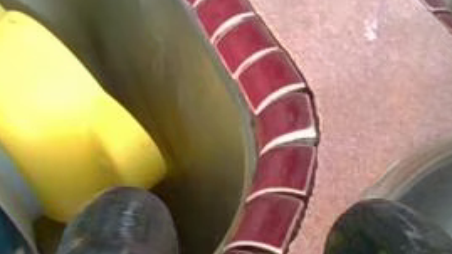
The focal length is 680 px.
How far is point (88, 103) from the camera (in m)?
0.282
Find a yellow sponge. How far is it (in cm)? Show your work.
Position in the image: (73, 140)
Endpoints: (10, 155), (97, 83)
Size in pixels = sqrt((97 - 10)**2 + (155 - 83)**2) = 113 px
Physical size ~ 4.8 cm
Depth = focal length * physical size / size in pixels = 680 * 4.8 / 113 = 28.9 cm
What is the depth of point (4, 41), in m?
0.294
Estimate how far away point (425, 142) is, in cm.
19.3
